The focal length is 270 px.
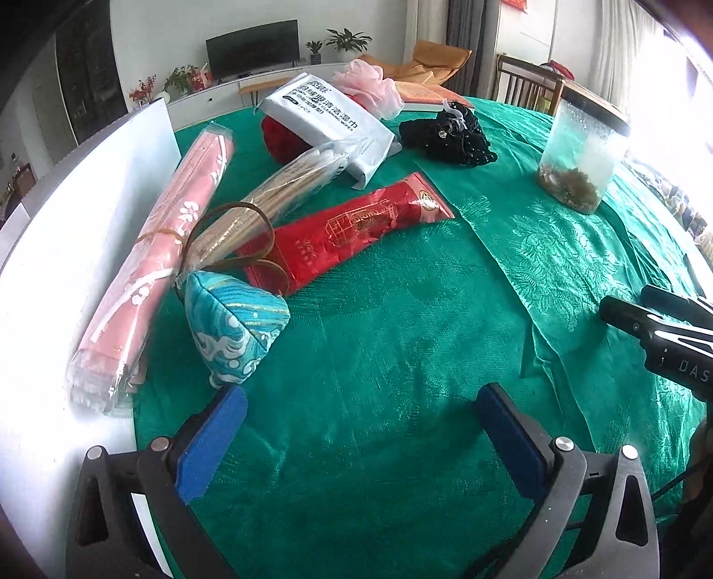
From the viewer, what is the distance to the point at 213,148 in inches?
5.67

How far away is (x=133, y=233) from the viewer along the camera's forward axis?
0.15 m

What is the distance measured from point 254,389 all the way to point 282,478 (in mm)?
42

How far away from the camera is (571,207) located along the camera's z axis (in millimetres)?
201

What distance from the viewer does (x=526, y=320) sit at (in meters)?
0.13

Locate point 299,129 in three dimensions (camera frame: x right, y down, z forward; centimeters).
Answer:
(-4.6, -13.3, 17.2)

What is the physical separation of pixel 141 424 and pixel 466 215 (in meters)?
0.24

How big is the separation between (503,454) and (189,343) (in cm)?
15.1

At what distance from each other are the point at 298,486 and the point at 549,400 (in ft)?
0.39

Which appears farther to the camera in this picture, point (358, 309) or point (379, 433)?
point (358, 309)

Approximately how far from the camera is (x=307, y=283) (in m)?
0.14

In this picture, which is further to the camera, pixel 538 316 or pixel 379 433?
pixel 538 316

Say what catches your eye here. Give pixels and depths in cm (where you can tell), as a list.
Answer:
- pink wrapped roll (152, 250): 9.5 cm
- red ball (276, 138): 20.4 cm
- white box (67, 250)
- small teal pouch (232, 330): 9.8 cm
- pink mesh puff (370, 87)
- red foil pouch (348, 232): 13.9 cm

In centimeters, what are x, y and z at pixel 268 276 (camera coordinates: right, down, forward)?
(-4.6, -1.5, 13.2)

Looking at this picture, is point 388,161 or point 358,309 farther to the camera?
point 388,161

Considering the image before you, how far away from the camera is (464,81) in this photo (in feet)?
5.59

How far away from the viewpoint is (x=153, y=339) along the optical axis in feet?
0.40

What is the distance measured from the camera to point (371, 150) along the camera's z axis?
0.652ft
